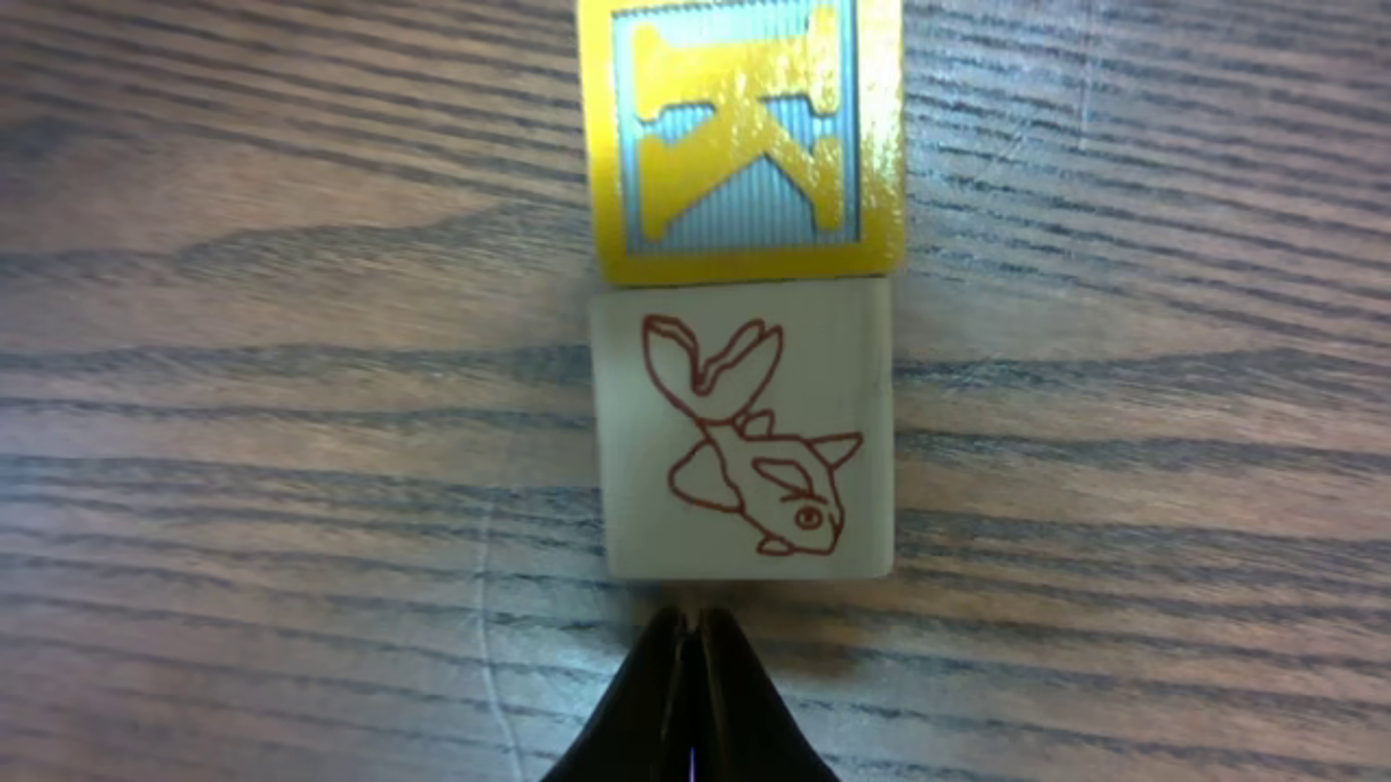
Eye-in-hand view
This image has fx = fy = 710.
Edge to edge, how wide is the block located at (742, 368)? Side to side, the width of the block located at (742, 368) is about 2.9 cm.
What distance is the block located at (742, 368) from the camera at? The block located at (742, 368) sits 6.9 cm from the camera.
